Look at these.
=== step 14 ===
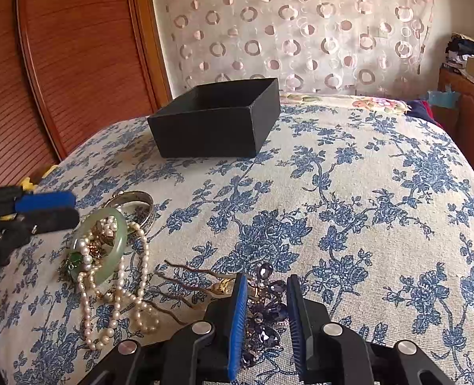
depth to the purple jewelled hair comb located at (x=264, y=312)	12 cm
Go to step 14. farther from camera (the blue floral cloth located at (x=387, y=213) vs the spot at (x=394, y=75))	the spot at (x=394, y=75)
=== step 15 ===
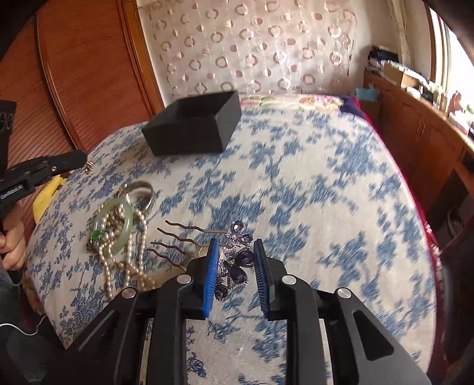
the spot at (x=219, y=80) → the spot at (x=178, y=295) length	224 cm
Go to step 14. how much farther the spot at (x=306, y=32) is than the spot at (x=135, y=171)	134 cm
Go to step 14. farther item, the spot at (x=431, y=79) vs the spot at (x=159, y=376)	the spot at (x=431, y=79)
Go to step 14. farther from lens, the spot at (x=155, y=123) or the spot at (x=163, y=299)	the spot at (x=155, y=123)
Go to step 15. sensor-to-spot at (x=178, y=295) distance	7 cm
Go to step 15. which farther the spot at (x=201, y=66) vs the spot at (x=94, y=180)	the spot at (x=201, y=66)
